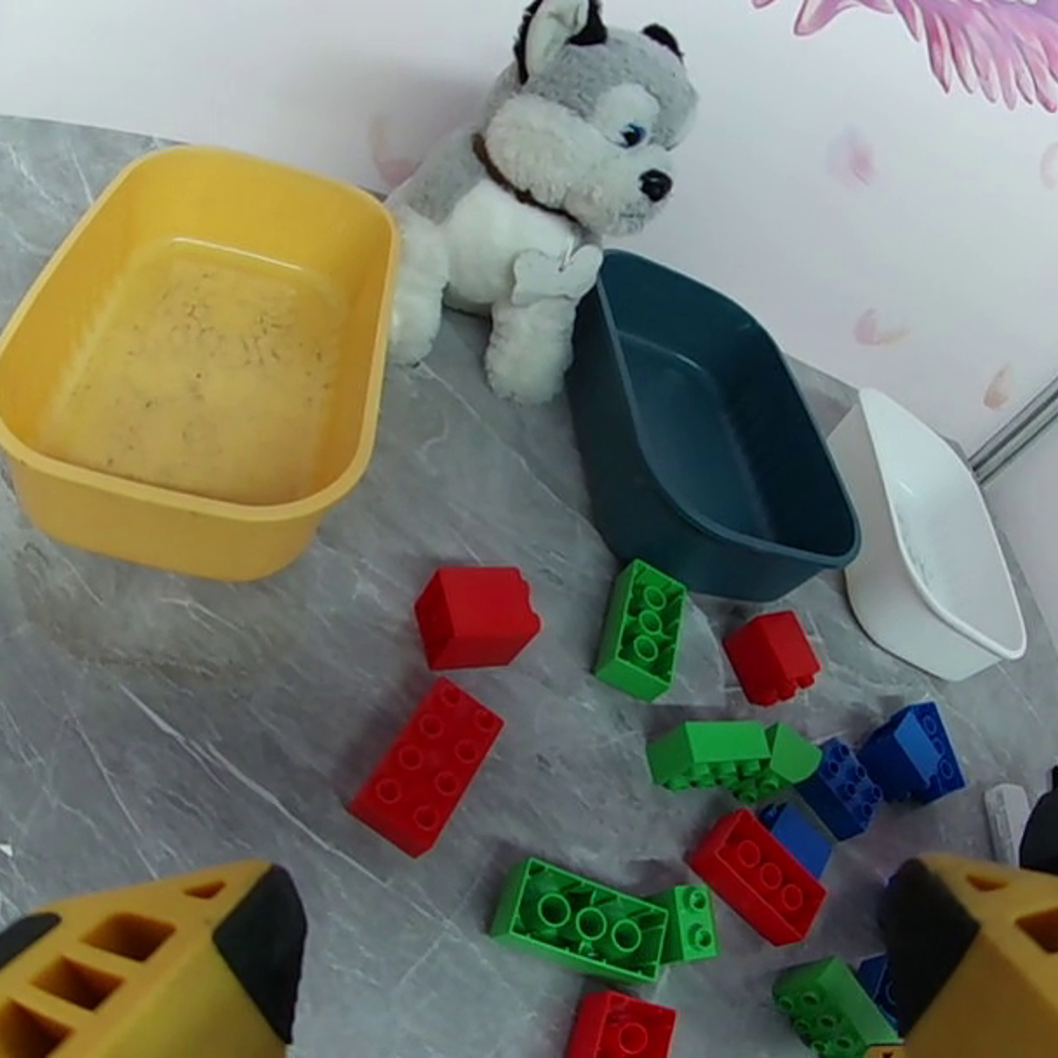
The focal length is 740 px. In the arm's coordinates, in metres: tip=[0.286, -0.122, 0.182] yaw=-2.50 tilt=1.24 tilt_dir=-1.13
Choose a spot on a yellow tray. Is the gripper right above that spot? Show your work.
Yellow tray: pixel (185, 522)
Where the gripper would land: (342, 974)
Error right in the picture ≈ -0.090 m
Error up in the picture ≈ 0.125 m
Picture right, in the arm's axes = (cos(yaw), sin(yaw)) = (cos(-2.50), sin(-2.50)) = (-0.801, -0.598)
Picture up, in the arm's axes = (-sin(yaw), cos(yaw)) = (0.598, -0.801)
Move = error right × picture right + error up × picture up = -0.090 × (-0.801, -0.598) + 0.125 × (0.598, -0.801) = (0.147, -0.046) m
New position = tip + move = (0.286, -0.122) + (0.147, -0.046) = (0.433, -0.168) m
Distance to move = √(0.147² + (-0.046)²) = 0.154 m
Lined up (within 0.02 m)? 0.154 ≥ 0.02, so no
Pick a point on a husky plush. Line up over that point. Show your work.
Husky plush: pixel (549, 157)
Where the gripper would land: (342, 974)
Error right in the picture ≈ -0.012 m, after correcting for the viewing angle (in raw pixels, the point is right of the landing spot)
Error up in the picture ≈ 0.313 m
Picture right, in the arm's axes = (cos(yaw), sin(yaw)) = (cos(-2.50), sin(-2.50)) = (-0.801, -0.598)
Picture up, in the arm's axes = (-sin(yaw), cos(yaw)) = (0.598, -0.801)
Move = error right × picture right + error up × picture up = -0.012 × (-0.801, -0.598) + 0.313 × (0.598, -0.801) = (0.197, -0.244) m
New position = tip + move = (0.286, -0.122) + (0.197, -0.244) = (0.483, -0.366) m
Distance to move = √(0.197² + (-0.244)²) = 0.314 m
Lined up before the move (within 0.02 m)? 0.314 ≥ 0.02, so no
